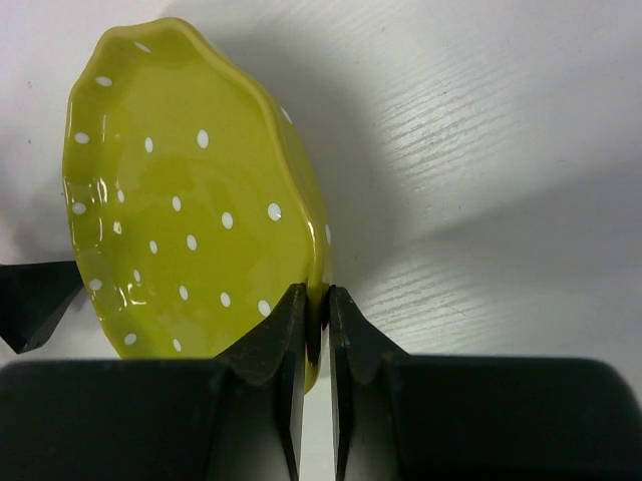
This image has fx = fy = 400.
<question>Quick one: depth of point column 343, row 171? Roughly is fine.</question>
<answer>18 centimeters.</answer>
<question>Depth estimate for point column 552, row 64, please. Roughly is fine.</question>
<answer>14 centimeters.</answer>
<question>Find the distance between point column 406, row 313 and the camera. Roughly is fine.</question>
<answer>19 centimeters.</answer>
<question>How far from point column 552, row 64 is the plate located at column 181, row 210? Roughly is fine.</question>
<answer>16 centimeters.</answer>
<question>what is distance between point column 306, row 244 and point column 343, row 171
Roughly is fine.</question>
<answer>5 centimeters.</answer>
<question>At what distance from the camera does point column 297, row 242 appear? Roughly is fine.</question>
<answer>15 centimeters.</answer>
<question>i need the depth for the plate located at column 181, row 210
Roughly is fine.</question>
<answer>19 centimeters.</answer>
<question>Is point column 186, row 301 nearer the camera than point column 529, row 58, or is it the reverse?</question>
<answer>Point column 529, row 58.</answer>
